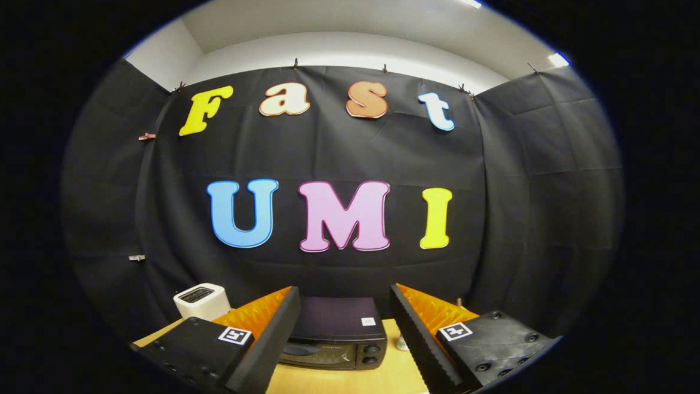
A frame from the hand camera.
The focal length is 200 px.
extra depth of the surface at <299, 154> over the white toaster-like appliance at <202, 300>: 34.1 cm
closer one (the surface at <241, 114>, the surface at <309, 336>): the surface at <309, 336>
measured distance the black toaster oven at <338, 335> to the white toaster-like appliance at <202, 300>: 47.6 cm
sensor-to-black toaster oven at <338, 335> distance: 31.7 cm
the surface at <346, 334> range from camera: 32.4 cm
the surface at <386, 307> depth (from camera): 72.8 cm
